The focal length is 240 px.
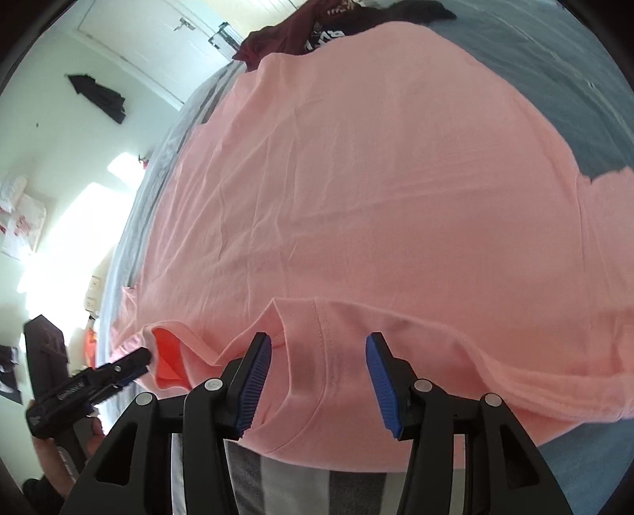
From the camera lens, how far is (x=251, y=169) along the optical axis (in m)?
0.265

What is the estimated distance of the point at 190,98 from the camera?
0.781 m

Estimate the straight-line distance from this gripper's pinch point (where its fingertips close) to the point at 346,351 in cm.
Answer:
2.0

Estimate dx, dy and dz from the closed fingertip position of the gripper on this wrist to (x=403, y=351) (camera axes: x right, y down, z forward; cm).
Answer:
(4.9, 0.8, 0.1)

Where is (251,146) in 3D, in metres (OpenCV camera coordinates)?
(-0.086, -0.170, 0.283)

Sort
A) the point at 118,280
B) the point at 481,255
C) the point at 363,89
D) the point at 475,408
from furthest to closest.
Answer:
the point at 118,280, the point at 363,89, the point at 481,255, the point at 475,408

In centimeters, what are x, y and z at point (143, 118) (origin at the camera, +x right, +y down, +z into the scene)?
(-166.6, -150.2, 152.3)

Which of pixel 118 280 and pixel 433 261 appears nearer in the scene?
pixel 433 261

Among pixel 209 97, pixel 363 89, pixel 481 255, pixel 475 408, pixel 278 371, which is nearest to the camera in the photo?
pixel 475 408

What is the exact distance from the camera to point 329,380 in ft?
0.445

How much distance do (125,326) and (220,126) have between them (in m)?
0.426

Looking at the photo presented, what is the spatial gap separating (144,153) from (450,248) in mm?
2469

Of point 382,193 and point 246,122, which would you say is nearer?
point 382,193

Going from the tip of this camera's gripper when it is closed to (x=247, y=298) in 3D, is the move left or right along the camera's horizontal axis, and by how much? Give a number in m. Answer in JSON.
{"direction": "left", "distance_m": 0.061}

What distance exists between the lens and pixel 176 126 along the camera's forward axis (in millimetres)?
665

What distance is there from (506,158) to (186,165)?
490mm

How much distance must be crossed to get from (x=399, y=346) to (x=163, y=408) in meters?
0.123

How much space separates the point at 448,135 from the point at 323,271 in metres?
0.156

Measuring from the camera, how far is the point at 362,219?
178 mm

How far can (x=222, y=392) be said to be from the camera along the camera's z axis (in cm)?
7.2

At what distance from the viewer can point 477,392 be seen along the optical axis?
0.103m

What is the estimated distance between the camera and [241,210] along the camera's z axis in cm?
24.7

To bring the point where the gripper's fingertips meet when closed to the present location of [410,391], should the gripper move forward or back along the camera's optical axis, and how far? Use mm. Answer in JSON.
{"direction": "back", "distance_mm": 56}

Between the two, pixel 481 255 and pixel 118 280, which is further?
pixel 118 280

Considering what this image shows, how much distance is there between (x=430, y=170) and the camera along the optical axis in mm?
159

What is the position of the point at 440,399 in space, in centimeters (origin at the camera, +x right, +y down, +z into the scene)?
(4.1, 4.1, 6.7)

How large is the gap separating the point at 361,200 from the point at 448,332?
117 mm
